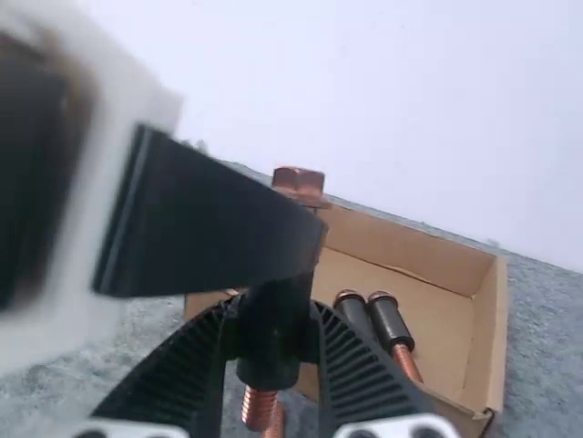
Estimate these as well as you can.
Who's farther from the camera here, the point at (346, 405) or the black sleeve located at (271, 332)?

My answer is the black sleeve located at (271, 332).

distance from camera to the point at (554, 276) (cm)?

I'd say 41.9 cm.

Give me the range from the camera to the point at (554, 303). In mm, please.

The depth is 372 mm.

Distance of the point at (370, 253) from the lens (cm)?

The depth is 38.3 cm.

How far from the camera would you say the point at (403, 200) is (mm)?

I'd say 567 mm.

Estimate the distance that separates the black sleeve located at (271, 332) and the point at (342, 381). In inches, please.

approx 1.1 in

